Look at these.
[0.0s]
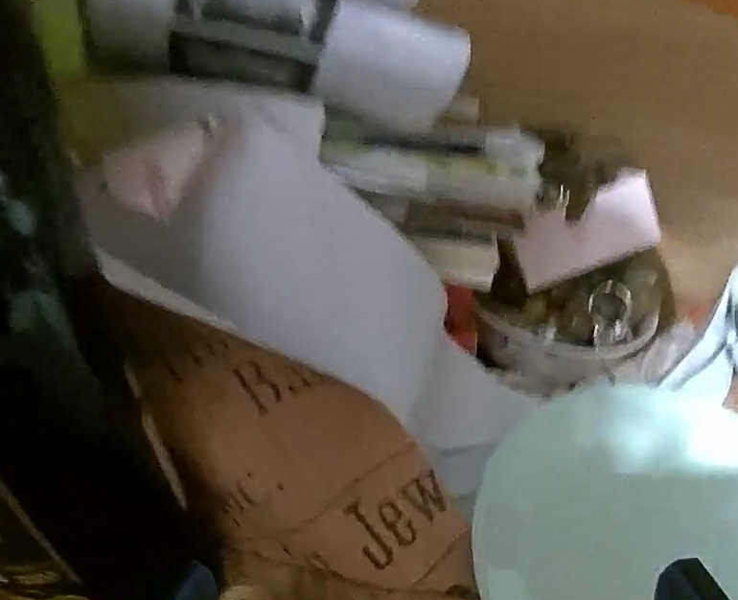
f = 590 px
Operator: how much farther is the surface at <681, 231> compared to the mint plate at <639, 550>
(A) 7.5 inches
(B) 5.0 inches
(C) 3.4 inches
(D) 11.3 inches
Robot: B
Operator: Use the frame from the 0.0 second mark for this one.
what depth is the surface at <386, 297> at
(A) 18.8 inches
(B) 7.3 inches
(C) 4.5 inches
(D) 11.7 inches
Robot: B
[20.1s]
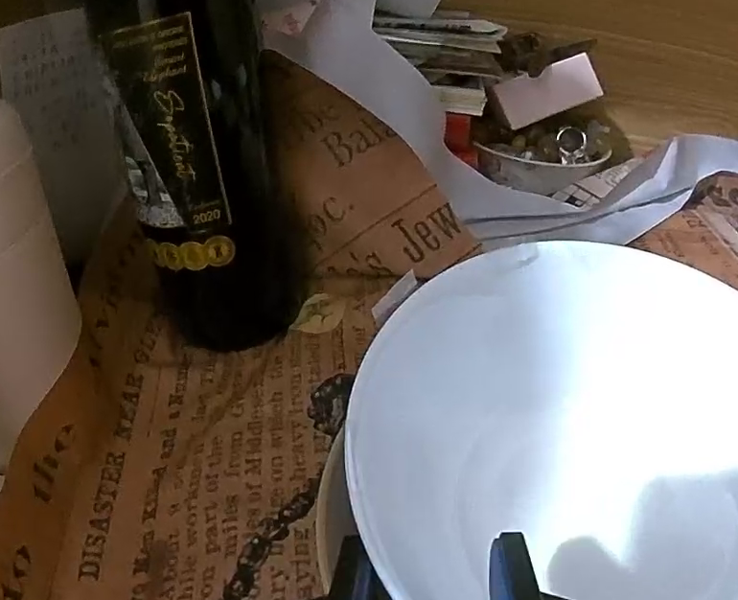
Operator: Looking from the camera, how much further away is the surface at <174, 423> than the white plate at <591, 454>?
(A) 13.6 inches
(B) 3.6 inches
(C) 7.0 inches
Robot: B
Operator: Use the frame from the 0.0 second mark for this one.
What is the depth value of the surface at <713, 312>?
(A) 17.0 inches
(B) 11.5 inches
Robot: B
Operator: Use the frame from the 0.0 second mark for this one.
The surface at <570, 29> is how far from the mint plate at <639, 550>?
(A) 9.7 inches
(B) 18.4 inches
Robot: A
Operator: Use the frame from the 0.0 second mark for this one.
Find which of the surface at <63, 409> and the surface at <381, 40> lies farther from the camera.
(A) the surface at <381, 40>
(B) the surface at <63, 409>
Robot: A
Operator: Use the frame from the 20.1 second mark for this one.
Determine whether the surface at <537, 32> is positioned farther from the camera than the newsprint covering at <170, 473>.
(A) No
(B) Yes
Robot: B
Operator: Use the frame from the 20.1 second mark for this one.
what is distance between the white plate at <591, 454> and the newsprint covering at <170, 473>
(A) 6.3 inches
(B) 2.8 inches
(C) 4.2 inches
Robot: A
